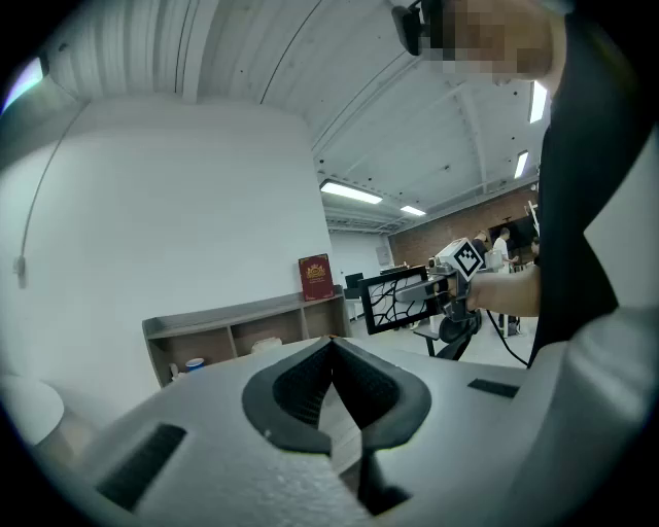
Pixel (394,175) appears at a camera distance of 269 cm.
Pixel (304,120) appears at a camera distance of 119 cm.
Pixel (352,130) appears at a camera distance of 156 cm.
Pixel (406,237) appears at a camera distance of 494 cm.
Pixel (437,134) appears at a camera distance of 165 cm.
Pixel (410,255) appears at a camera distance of 480 cm.
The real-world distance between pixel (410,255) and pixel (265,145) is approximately 504 cm.
